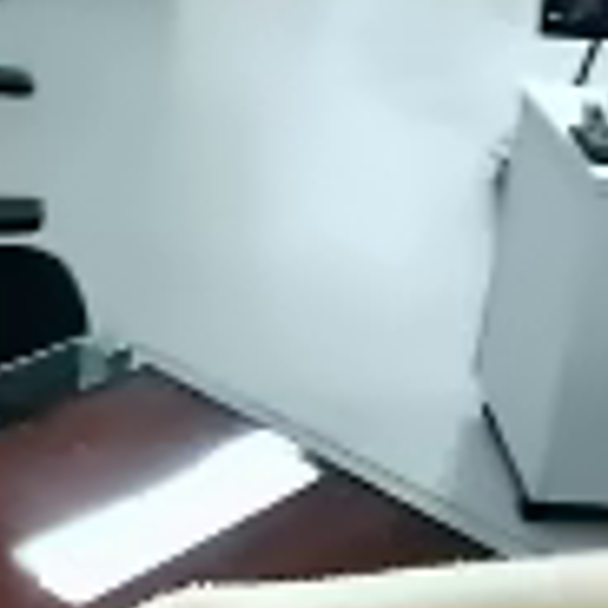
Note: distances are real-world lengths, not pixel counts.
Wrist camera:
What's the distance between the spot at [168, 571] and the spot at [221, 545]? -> 6.3 centimetres
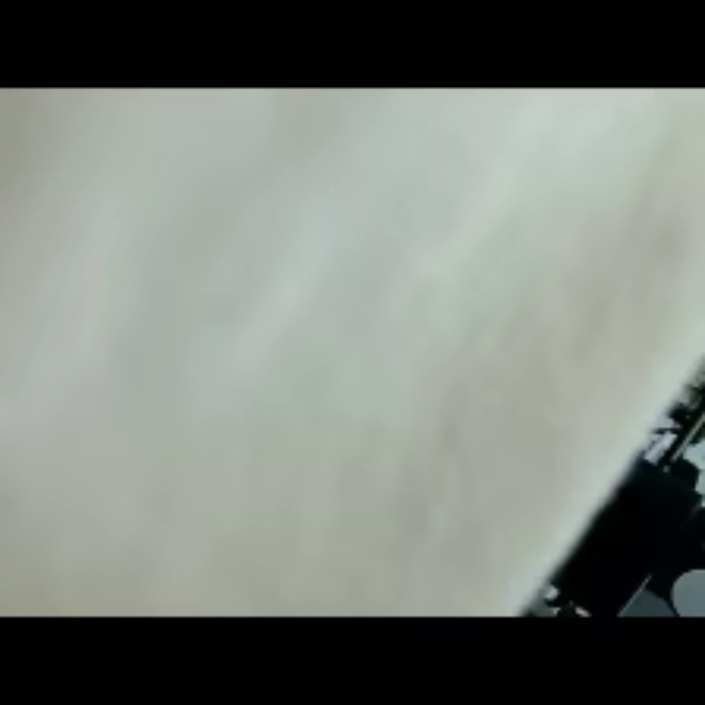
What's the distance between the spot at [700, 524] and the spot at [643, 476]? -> 5.5 centimetres
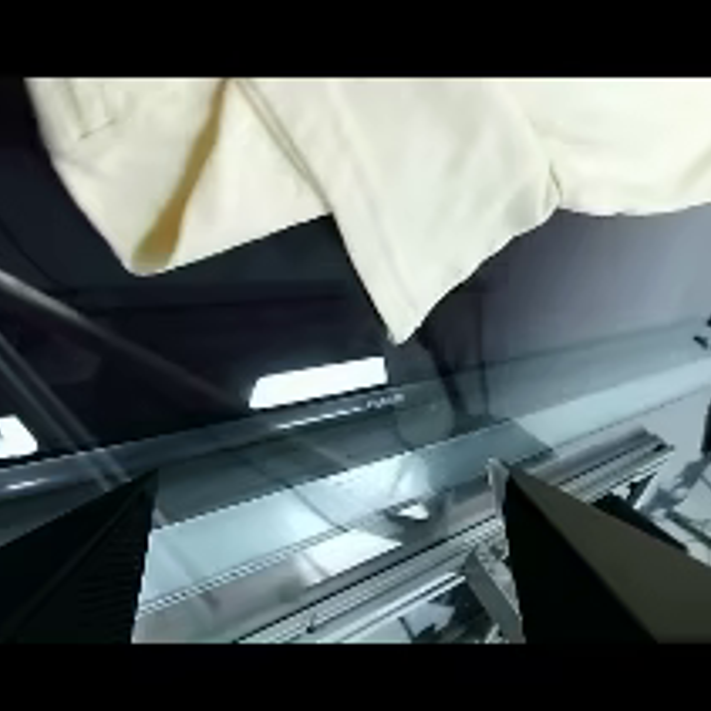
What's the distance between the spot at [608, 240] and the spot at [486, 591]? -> 22.7 centimetres
